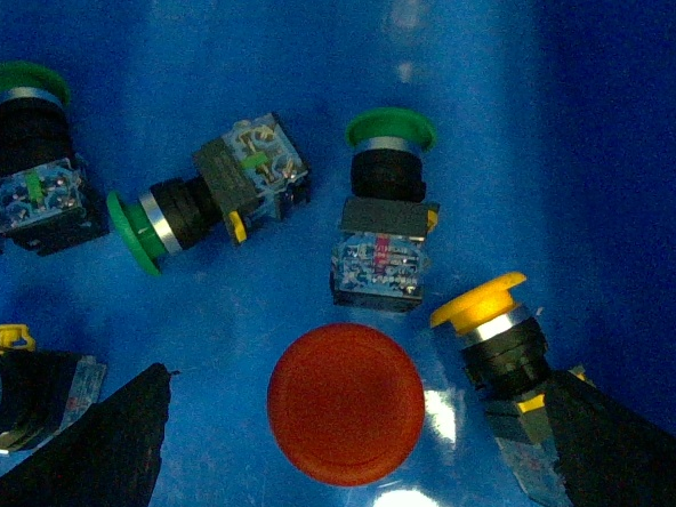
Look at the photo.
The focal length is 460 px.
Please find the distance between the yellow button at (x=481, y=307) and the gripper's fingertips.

3.1in

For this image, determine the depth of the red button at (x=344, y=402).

4.3in

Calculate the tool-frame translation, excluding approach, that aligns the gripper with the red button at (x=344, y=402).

0.0in left, then 0.5in down

